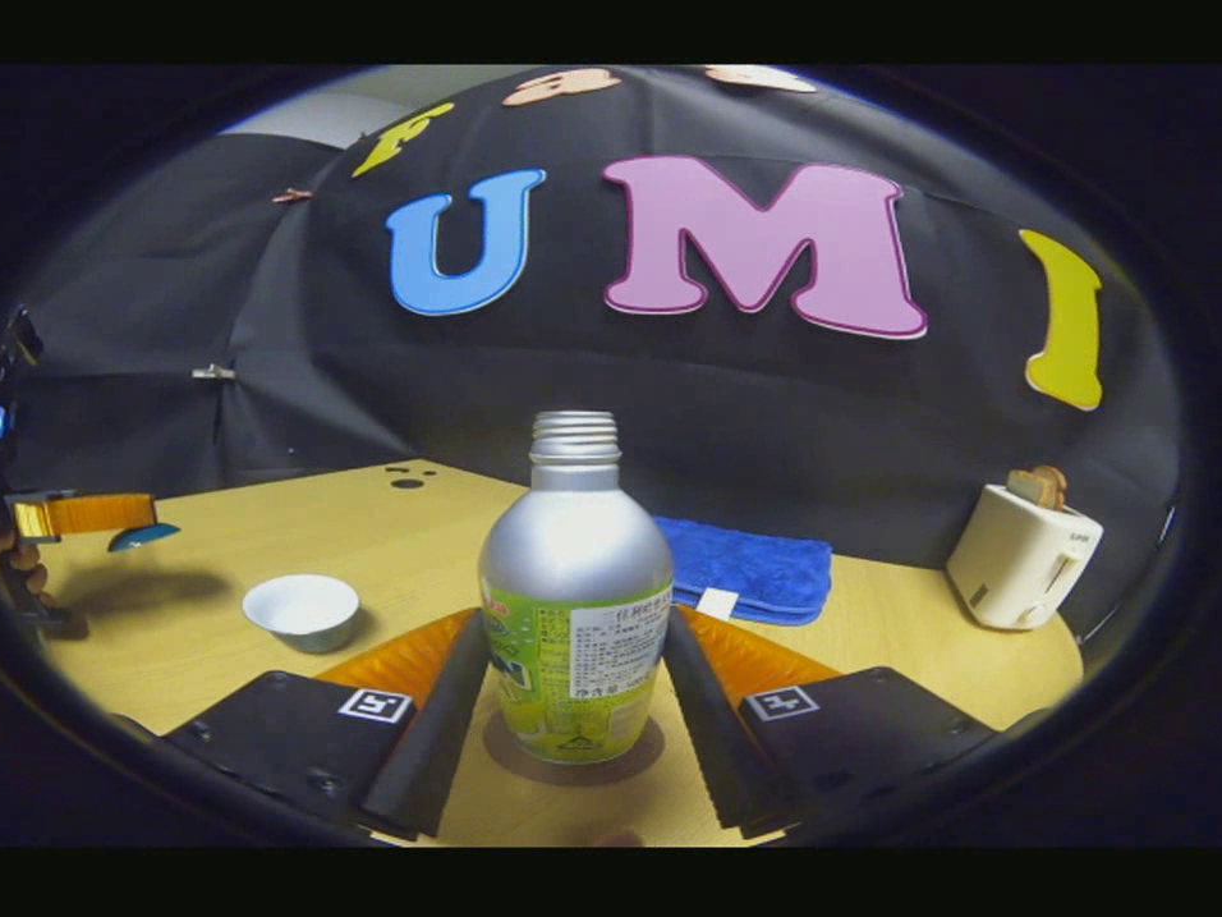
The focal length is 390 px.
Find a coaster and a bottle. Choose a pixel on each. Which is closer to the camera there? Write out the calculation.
Coaster: pixel (637, 757), depth ≈ 14.9 cm
Bottle: pixel (574, 597), depth ≈ 10.1 cm
Compare the depths: 10.1 < 14.9
Closer to the camera: bottle
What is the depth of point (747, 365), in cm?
36.9
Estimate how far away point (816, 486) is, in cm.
38.5
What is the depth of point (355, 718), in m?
0.058
